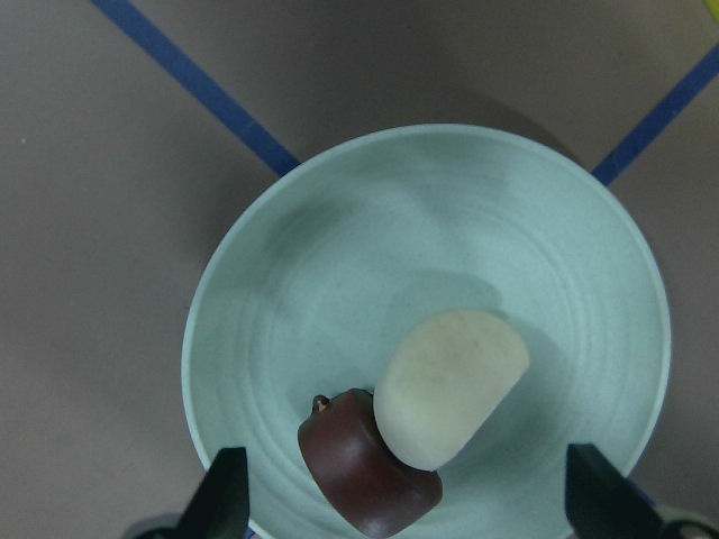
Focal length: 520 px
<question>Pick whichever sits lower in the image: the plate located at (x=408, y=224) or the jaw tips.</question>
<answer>The jaw tips.</answer>
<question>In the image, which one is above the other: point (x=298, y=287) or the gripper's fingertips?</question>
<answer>Point (x=298, y=287).</answer>
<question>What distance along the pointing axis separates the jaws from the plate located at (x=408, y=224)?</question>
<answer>Approx. 6.4 cm.</answer>
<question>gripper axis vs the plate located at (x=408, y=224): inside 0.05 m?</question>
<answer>No.</answer>
